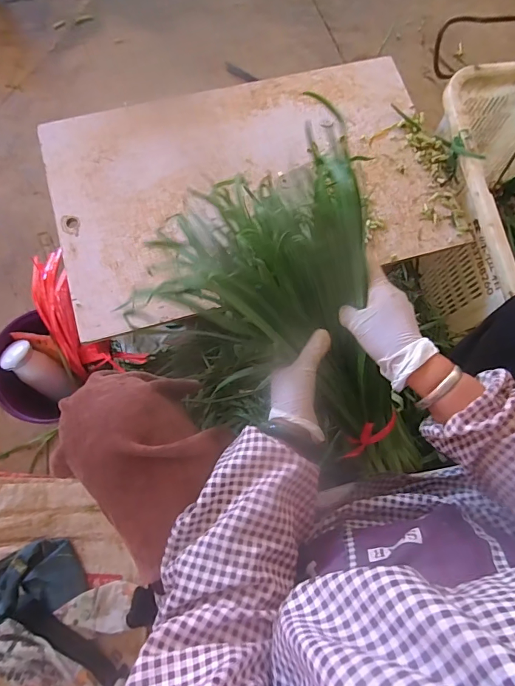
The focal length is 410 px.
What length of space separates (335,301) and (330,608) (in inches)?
12.26

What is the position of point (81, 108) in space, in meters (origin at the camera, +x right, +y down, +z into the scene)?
(-0.472, -0.630, 1.095)

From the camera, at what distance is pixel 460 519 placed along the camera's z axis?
0.413 m

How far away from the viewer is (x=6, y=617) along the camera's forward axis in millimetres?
760

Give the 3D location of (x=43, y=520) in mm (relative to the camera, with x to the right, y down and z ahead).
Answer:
(-440, 365, 838)

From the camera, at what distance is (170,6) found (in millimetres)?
1175

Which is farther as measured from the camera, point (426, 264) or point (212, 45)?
point (212, 45)

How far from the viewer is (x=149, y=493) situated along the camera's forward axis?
0.395 metres

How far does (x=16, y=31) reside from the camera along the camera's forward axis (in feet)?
3.951

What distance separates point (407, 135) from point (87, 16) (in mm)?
1066

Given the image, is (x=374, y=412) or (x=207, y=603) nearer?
(x=207, y=603)

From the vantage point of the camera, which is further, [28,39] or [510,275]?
[28,39]

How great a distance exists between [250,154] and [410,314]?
1.452 feet

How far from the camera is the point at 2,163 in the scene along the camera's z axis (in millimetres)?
1055

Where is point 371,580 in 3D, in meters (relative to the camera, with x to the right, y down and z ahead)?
(0.073, 0.151, 0.260)

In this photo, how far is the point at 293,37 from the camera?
1178 mm

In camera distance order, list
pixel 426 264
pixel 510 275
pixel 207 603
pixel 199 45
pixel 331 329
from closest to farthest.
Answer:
pixel 207 603
pixel 331 329
pixel 510 275
pixel 426 264
pixel 199 45

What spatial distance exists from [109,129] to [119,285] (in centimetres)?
29.6

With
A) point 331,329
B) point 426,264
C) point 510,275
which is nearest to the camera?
point 331,329

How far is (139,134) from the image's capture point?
0.714 metres

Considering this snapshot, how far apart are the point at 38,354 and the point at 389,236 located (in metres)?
0.678

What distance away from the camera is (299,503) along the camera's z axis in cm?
41.6

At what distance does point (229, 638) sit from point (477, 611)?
19.4 centimetres
